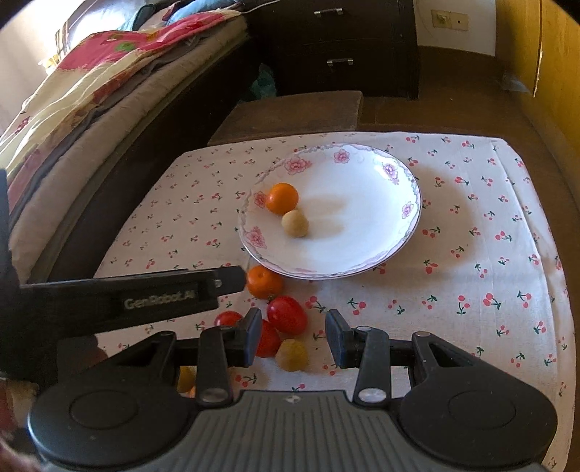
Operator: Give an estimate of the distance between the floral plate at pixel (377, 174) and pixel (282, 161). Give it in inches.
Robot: 4.5 in
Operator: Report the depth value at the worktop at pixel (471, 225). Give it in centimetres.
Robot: 23.2 cm
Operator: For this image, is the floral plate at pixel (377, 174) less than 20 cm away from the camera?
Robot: nope
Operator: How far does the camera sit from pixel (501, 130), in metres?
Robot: 0.640 m
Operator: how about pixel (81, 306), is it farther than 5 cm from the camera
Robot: yep
